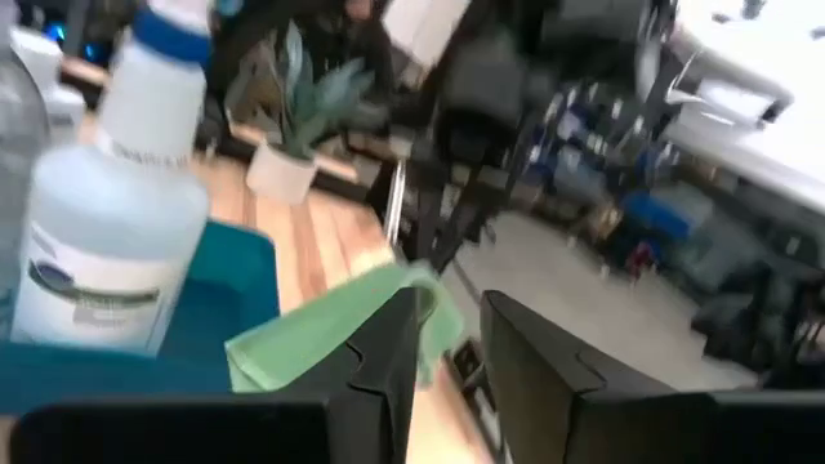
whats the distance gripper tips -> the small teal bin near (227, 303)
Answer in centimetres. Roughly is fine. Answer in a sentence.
The gap between the jaw tips and the small teal bin near (227, 303) is about 38 cm.
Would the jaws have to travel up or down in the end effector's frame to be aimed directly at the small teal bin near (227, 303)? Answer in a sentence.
In the gripper frame, pointing straight at the small teal bin near (227, 303) requires the gripper to move down.
